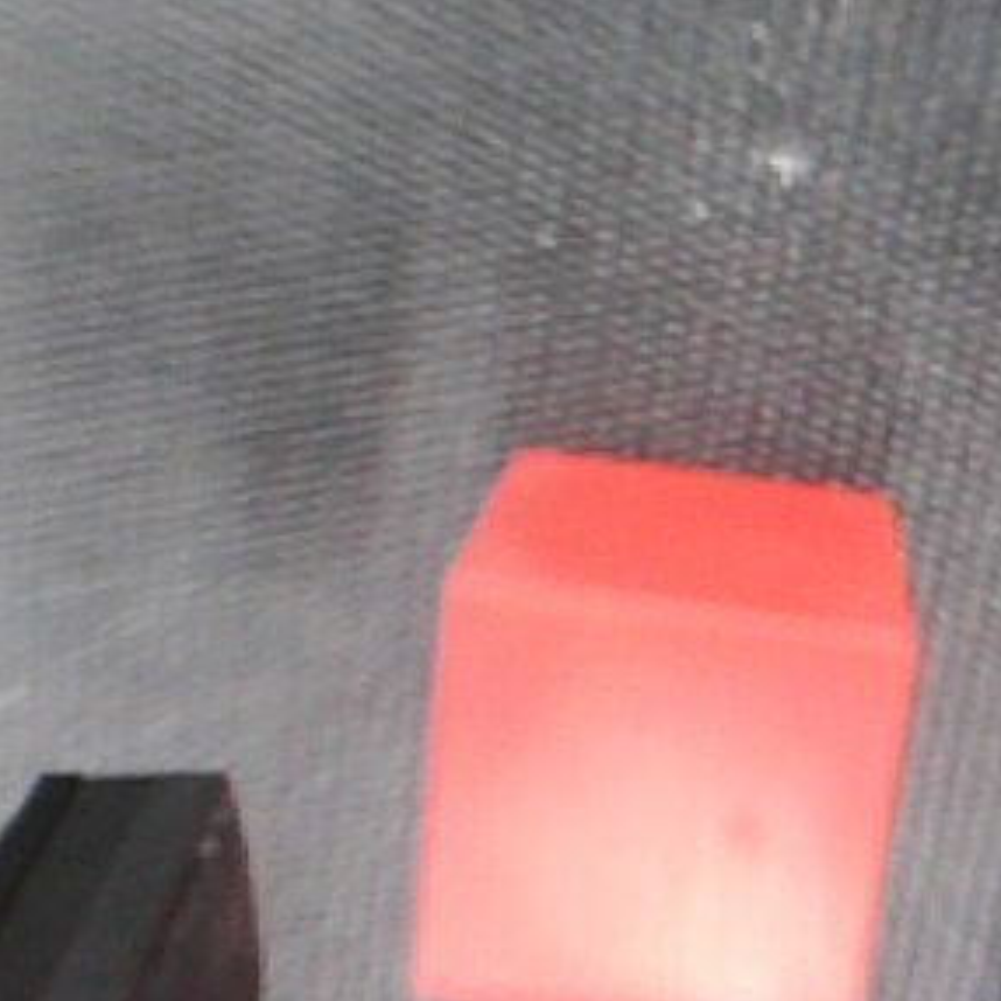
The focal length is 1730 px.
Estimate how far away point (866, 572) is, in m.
0.140
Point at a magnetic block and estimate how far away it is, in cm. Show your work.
Location: (677, 663)
Opposite edges: (431, 720), (896, 779)
Apparent size = √((896 - 431)² + (779 - 720)²) = 469 px
True size ≈ 3.5 cm
Depth = focal length · true size / apparent size = 1730 · 3.5 / 469 = 12.9 cm
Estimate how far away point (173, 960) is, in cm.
9.6
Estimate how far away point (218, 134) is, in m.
0.159
